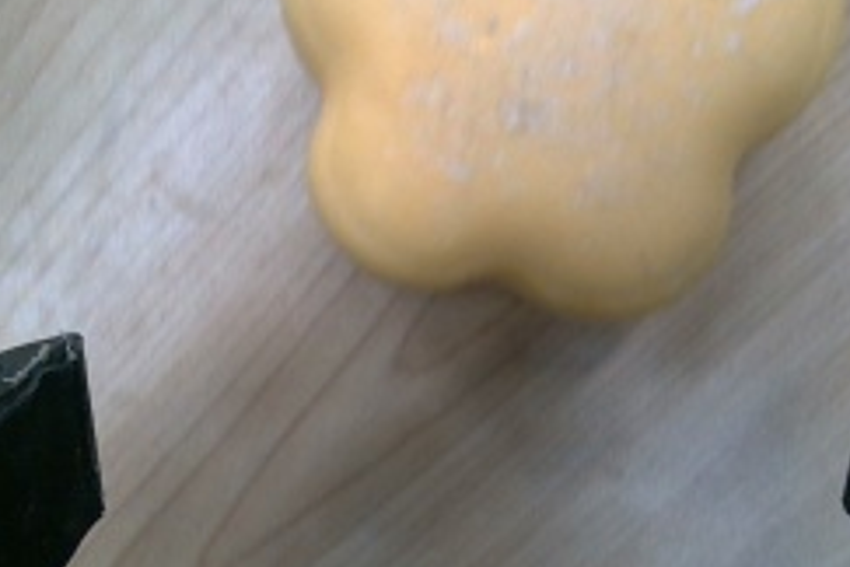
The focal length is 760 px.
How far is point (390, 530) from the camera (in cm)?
12.7
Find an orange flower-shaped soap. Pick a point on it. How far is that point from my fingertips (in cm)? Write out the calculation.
Where the fingertips would meet: pixel (459, 363), depth ~ 11.2 cm
Orange flower-shaped soap: pixel (561, 103), depth ~ 8.4 cm
Forward = object depth - fingertip depth = 8.4 - 11.2 = -2.8 cm
Right of the fingertips ~ 0.9 cm
Down from the fingertips ~ -2.9 cm
Total distance = sqrt(forward**2 + right**2 + down**2) = sqrt((-2.8)**2 + 0.9**2 + (-2.9)**2) = 4.1 cm
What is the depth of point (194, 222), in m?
0.120
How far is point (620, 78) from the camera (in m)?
0.083
